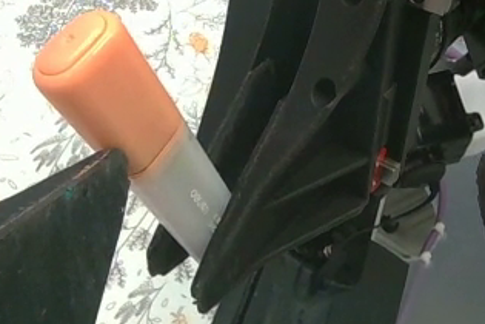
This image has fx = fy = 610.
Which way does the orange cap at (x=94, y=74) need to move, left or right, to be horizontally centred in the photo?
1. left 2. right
2. right
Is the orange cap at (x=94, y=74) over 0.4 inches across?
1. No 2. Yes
2. Yes
